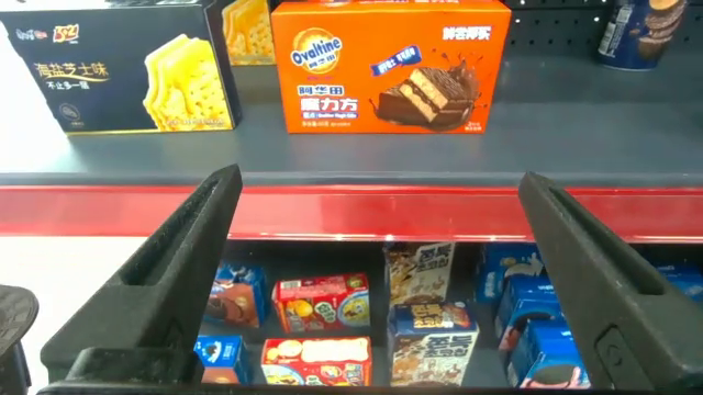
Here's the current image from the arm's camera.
The camera depth at point (x=93, y=317) is 2.7 inches.
distance from point (x=45, y=150) to point (x=188, y=64) is roughly 5.7 inches
In this image, the depth of point (x=45, y=150) is roughly 12.0 inches.
Of point (x=188, y=64) and point (x=572, y=237), the lower depth value goes to point (x=572, y=237).
A string stretched from point (x=147, y=224) to point (x=93, y=317) would measure 9.1 inches.
By my estimate, point (x=159, y=19) is 10.7 inches from the camera.
